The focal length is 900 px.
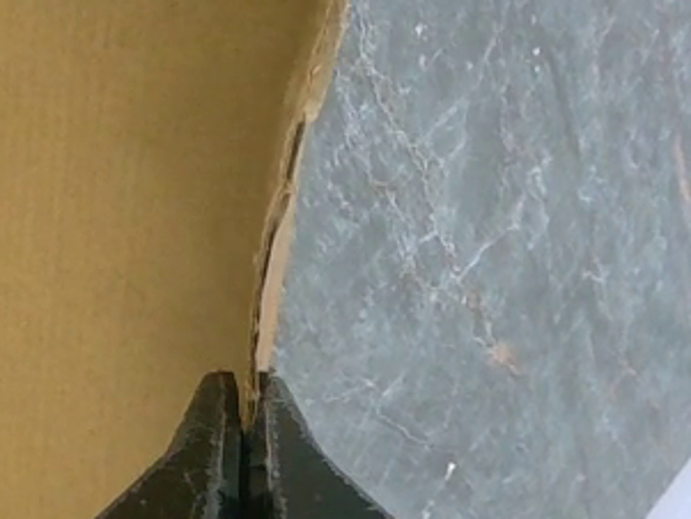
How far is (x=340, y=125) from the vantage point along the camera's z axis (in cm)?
29.2

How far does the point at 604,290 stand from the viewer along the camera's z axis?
48.1cm

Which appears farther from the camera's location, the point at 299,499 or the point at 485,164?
the point at 485,164

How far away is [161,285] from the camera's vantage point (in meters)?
0.17

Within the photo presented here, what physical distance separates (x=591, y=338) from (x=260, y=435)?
15.64 inches

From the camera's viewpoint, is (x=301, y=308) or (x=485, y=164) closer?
(x=301, y=308)

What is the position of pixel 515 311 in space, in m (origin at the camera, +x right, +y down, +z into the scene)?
(0.076, 0.024, 0.414)

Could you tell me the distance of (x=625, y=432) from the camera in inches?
22.33

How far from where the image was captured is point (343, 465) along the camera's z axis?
346 mm

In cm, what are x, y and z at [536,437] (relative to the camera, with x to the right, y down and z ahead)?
(9.7, 9.2, 47.0)

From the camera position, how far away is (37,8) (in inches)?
7.02

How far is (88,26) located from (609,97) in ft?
0.99

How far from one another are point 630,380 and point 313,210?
1.059ft

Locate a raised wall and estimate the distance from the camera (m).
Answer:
[97,150], 0.179 m

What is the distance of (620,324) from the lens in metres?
0.51

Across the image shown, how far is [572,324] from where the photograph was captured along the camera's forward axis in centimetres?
46.4

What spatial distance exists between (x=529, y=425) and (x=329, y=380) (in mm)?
172

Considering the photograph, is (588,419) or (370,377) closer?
(370,377)
